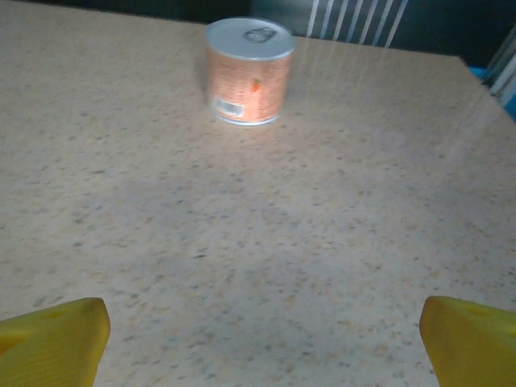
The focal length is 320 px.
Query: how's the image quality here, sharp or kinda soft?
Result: a bit soft and grainy
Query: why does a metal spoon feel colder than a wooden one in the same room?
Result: metal conducts heat away from your hand faster than wood does.
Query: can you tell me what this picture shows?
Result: a small tin can with a pull tab sits on a speckled beige surface, with two yellow gripper fingers at the bottom corners.
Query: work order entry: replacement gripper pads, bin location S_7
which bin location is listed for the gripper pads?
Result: the bin location listed is S_7.
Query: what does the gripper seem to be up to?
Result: probably reaching for a can
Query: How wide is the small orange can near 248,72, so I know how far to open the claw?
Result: 2.7 inches.
